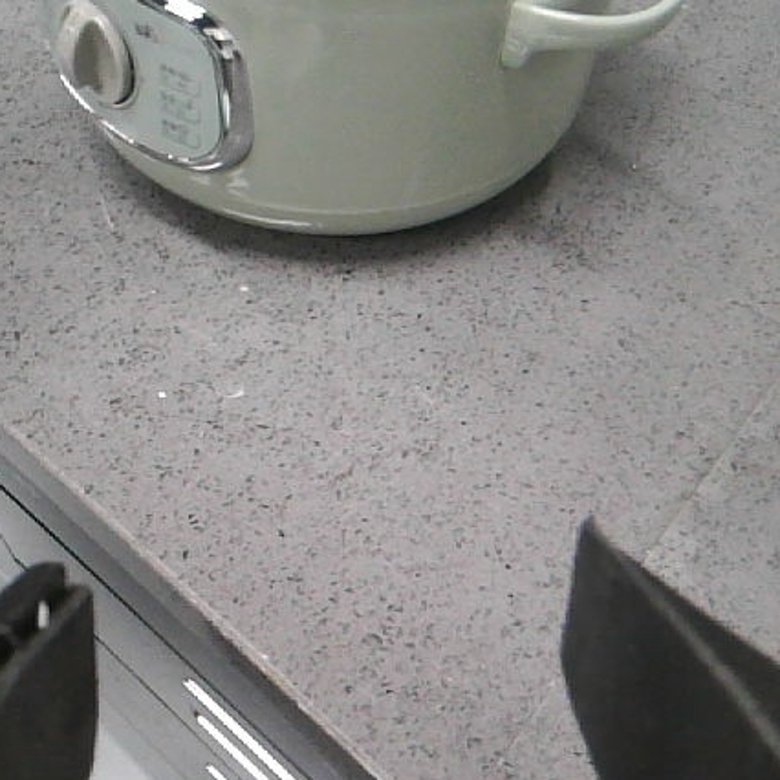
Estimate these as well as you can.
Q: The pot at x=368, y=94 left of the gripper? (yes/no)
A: no
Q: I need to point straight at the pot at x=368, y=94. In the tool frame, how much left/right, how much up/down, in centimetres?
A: right: 1.7 and up: 5.1
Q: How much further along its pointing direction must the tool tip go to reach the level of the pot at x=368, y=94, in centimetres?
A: 23.9
